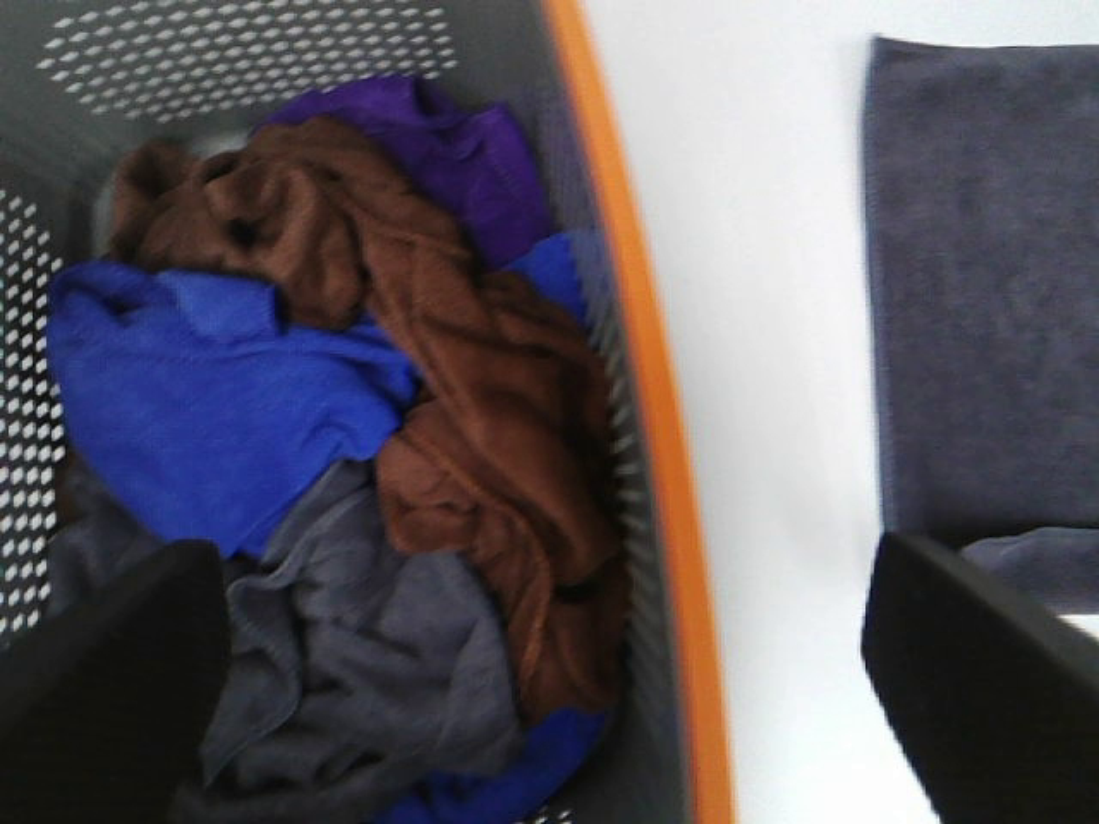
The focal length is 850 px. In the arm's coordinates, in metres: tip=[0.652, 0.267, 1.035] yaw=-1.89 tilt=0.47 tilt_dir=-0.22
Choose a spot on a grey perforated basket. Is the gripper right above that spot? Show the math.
Grey perforated basket: pixel (109, 76)
Where the gripper would land: (560, 509)
Offset right in the picture: about -0.197 m
Offset up in the picture: about 0.180 m
Picture right, in the arm's axes = (cos(yaw), sin(yaw)) = (cos(-1.89), sin(-1.89)) = (-0.314, -0.949)
Picture up, in the arm's axes = (-sin(yaw), cos(yaw)) = (0.949, -0.314)
Move = offset right * picture right + offset up * picture up = -0.197 * (-0.314, -0.949) + 0.180 * (0.949, -0.314) = (0.233, 0.130) m
New position = tip + move = (0.652, 0.267) + (0.233, 0.130) = (0.885, 0.397) m
Distance to move = sqrt(0.233^2 + 0.130^2) = 0.267 m
Lined up (within 0.02 m)? 0.267 >= 0.02, so no
